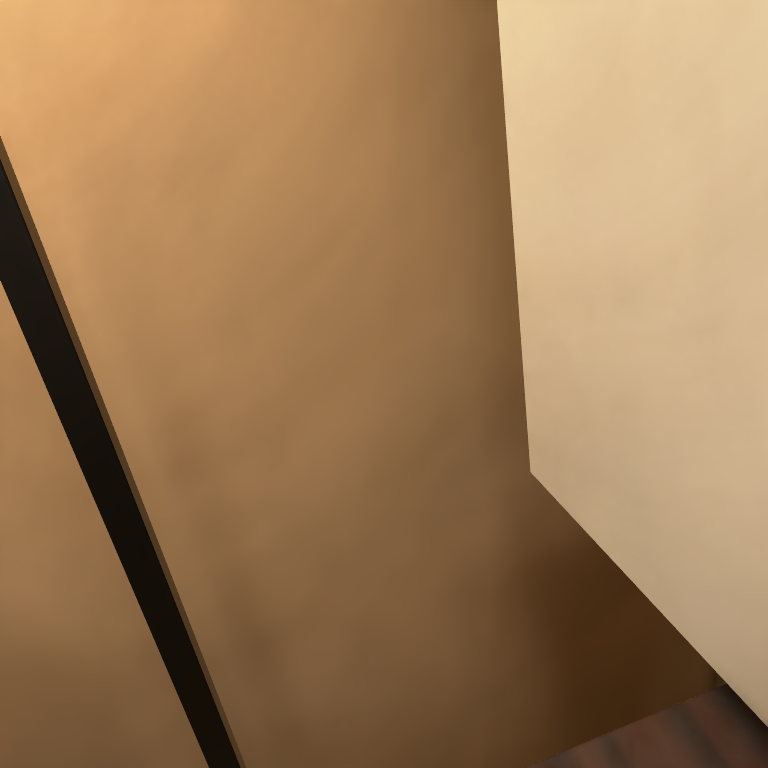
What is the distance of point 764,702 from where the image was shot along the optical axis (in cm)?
53.6

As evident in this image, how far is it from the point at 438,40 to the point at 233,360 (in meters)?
0.48

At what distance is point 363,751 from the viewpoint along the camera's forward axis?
4.352ft

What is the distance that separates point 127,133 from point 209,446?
417 millimetres

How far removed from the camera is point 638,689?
1.51m

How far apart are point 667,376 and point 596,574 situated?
2.878 ft

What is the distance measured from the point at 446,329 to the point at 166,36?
509mm

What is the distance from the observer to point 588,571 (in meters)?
1.31

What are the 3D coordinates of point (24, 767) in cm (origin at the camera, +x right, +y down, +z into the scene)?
(-56.8, 60.6, 110.6)

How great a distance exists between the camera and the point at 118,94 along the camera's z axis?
30.39 inches

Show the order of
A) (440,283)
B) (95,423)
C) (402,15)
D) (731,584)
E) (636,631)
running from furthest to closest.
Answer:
(636,631) > (440,283) > (402,15) > (95,423) > (731,584)

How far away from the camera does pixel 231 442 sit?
3.228ft

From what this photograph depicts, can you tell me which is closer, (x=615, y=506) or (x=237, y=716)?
(x=615, y=506)

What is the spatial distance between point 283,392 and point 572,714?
1.00m

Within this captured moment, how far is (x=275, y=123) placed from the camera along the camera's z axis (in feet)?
2.73

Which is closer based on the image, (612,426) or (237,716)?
(612,426)

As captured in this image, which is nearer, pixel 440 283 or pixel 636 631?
pixel 440 283

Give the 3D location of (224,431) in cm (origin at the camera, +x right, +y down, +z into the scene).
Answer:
(-22.2, 6.6, 97.4)

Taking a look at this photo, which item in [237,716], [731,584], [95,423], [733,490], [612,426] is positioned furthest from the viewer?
[237,716]

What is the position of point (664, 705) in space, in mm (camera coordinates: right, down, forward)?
(625, 716, 1560)

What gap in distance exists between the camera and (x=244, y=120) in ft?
2.69

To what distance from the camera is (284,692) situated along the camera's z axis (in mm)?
1206

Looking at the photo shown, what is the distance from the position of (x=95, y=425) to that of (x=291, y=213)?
349 millimetres
